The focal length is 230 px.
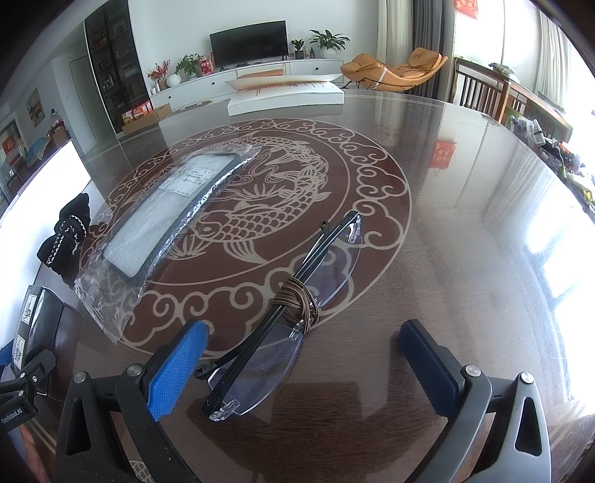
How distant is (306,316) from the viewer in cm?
10.6

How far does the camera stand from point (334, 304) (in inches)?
5.05

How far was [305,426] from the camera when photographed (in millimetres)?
89

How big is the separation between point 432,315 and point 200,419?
0.474ft

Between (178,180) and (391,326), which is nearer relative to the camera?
(391,326)

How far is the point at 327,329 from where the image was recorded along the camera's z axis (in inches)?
4.71

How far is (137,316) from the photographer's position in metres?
0.13

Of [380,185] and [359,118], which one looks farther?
[359,118]

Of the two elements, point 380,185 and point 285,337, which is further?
point 380,185

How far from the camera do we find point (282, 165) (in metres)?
0.22

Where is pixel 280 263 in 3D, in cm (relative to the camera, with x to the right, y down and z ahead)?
(-1.3, 0.5, 14.7)

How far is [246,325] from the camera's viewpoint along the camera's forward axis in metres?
0.12

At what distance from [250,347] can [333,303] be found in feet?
0.18

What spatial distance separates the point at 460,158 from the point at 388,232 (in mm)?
195

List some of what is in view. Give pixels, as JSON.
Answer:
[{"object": "folded glasses", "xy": [283, 320]}, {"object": "brown cord", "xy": [298, 303]}]

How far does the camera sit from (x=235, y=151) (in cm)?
22.1

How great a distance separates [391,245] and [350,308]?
0.06 meters

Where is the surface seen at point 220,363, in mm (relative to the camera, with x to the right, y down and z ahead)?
(-43, 57, 107)
